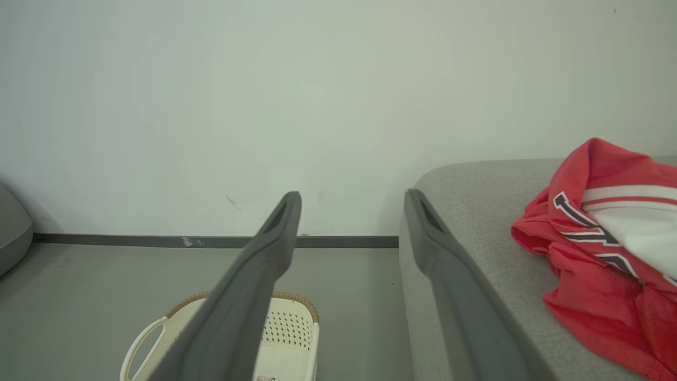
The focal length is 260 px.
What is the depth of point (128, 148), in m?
0.668
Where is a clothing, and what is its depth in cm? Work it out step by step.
Location: (608, 248)
Opposite edges: (593, 138), (593, 352)
Apparent span = 352 - 138 = 214 px
Physical span ~ 16.0 cm
Distance from the camera = focal length * physical span / apparent span = 260 * 16.0 / 214 = 19.4 cm
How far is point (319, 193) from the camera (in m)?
0.685
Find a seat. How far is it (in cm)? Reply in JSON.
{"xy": [475, 211], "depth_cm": 34.6}
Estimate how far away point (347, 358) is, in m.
0.530
